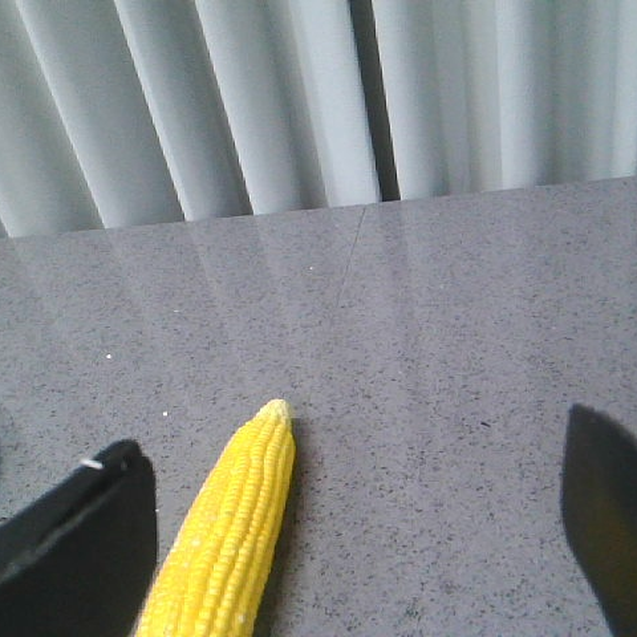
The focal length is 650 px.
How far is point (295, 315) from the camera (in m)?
0.565
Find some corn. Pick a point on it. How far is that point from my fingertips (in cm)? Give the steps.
Where the fingertips would meet: pixel (367, 482), depth ≈ 11.7 cm
Corn: pixel (205, 593), depth ≈ 29.6 cm
Forward = object depth - fingertip depth = 29.6 - 11.7 = 17.9 cm
Right of the fingertips ≈ -6.8 cm
Down from the fingertips ≈ 9.9 cm
Total distance = sqrt(forward^2 + right^2 + down^2) = sqrt(17.9^2 + (-6.8)^2 + 9.9^2) = 21.6 cm
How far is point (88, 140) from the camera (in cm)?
74.6
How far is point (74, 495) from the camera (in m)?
0.092
